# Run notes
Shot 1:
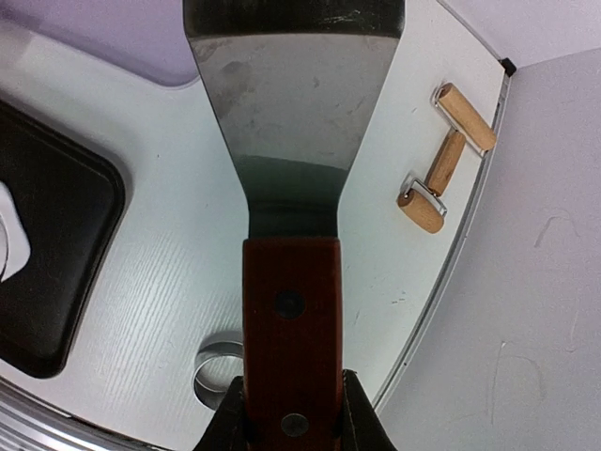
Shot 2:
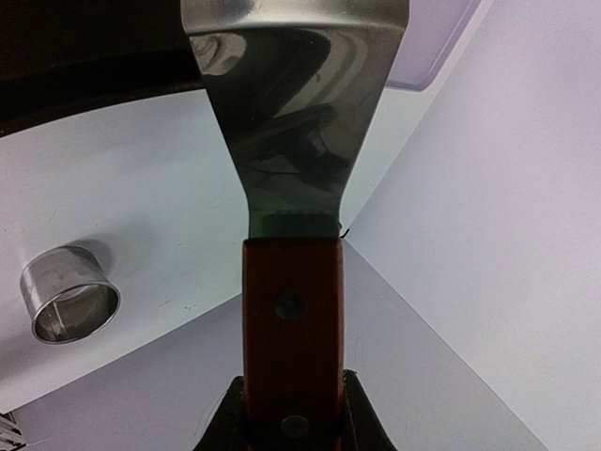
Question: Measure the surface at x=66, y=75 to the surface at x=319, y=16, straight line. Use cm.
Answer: around 12.4 cm

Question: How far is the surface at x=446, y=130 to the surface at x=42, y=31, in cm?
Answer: around 58.5 cm

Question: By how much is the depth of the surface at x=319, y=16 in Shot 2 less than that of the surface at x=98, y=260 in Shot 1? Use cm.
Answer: 22.1 cm

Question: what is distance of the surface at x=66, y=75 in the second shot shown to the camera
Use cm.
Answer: around 10.7 cm

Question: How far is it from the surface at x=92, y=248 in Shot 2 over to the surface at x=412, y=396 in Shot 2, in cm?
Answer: around 58.2 cm

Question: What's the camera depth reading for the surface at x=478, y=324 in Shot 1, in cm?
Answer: around 34.6 cm

